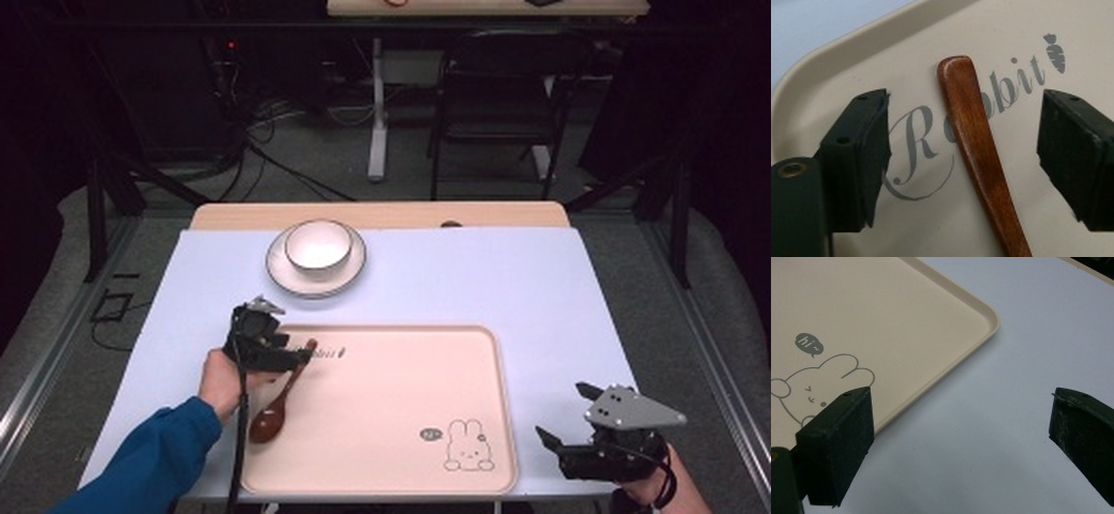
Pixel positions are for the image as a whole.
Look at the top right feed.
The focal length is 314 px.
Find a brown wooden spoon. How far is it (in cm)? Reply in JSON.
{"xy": [984, 158], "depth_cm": 12.4}
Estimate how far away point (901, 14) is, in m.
0.128
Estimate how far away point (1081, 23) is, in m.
0.154
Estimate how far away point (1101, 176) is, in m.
0.074
